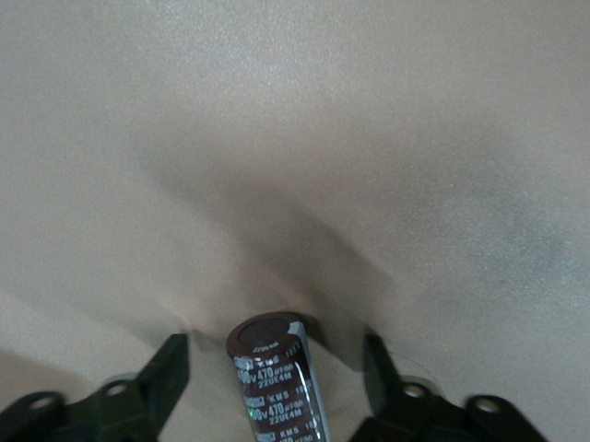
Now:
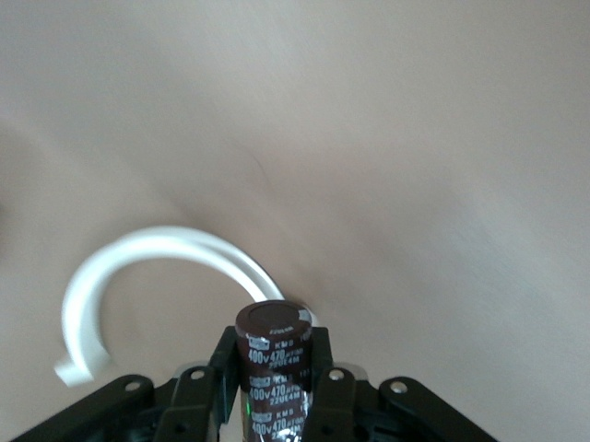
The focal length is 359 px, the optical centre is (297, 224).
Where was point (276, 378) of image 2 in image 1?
moved
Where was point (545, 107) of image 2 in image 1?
out of view
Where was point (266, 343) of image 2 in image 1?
moved
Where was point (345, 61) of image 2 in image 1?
[571, 216]
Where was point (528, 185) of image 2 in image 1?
out of view
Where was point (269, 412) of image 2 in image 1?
moved
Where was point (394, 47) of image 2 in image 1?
out of view
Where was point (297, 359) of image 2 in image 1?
moved
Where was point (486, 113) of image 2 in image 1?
out of view
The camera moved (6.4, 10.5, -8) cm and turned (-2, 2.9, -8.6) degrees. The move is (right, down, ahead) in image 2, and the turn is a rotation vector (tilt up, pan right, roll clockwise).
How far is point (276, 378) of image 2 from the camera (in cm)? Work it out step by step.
In image 1: it moved, so can't triangulate
Depth ≈ 13.6 cm
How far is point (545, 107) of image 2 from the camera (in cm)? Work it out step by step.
In image 1: out of view, so can't triangulate
Depth ≈ 21.3 cm
